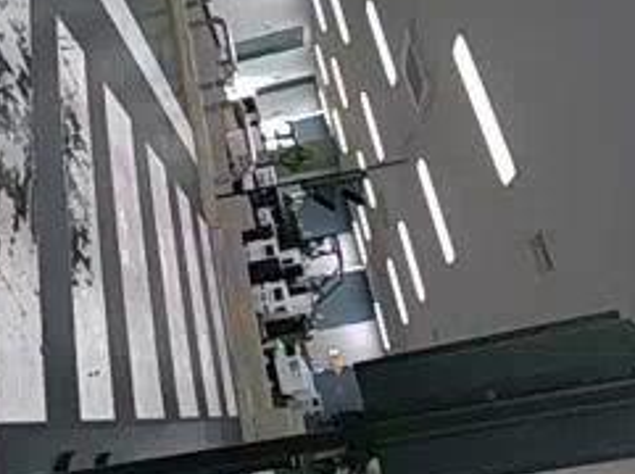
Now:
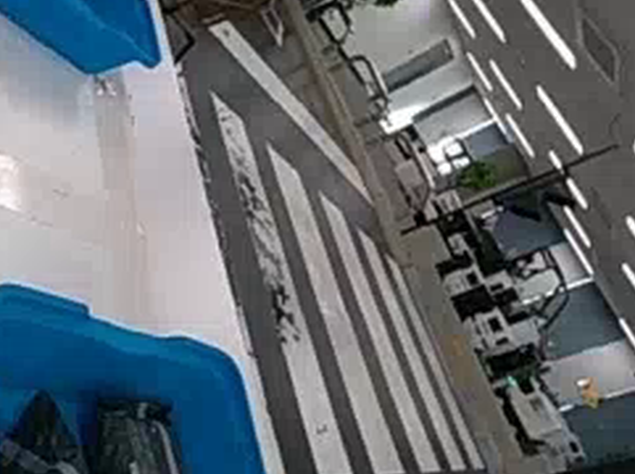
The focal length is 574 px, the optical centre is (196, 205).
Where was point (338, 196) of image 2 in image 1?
[165, 151]
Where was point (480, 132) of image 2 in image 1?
[309, 120]
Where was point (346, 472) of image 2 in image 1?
[108, 413]
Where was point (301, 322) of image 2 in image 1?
[97, 268]
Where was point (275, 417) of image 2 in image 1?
[49, 356]
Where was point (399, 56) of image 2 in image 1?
[256, 29]
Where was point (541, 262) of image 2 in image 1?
[328, 245]
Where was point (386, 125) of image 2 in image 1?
[229, 91]
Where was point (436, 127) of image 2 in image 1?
[272, 105]
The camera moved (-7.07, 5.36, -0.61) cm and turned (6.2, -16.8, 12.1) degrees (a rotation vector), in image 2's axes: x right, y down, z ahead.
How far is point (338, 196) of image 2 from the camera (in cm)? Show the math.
In image 1: (165, 151)
Lens distortion: small
Without the rotation = (165, 151) rotated by (-6.2, 16.8, -12.1) degrees = (330, 202)
Parallax in x = 330 - 338 = -8 px, too small to triangulate
Depth by eye ~ 553.2 cm
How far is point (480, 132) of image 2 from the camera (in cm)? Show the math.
In image 1: (309, 120)
Lens distortion: small
Without the rotation = (309, 120) rotated by (-6.2, 16.8, -12.1) degrees = (480, 135)
Parallax in y = 135 - 132 = 3 px, too small to triangulate
Depth by eye ~ 768.2 cm
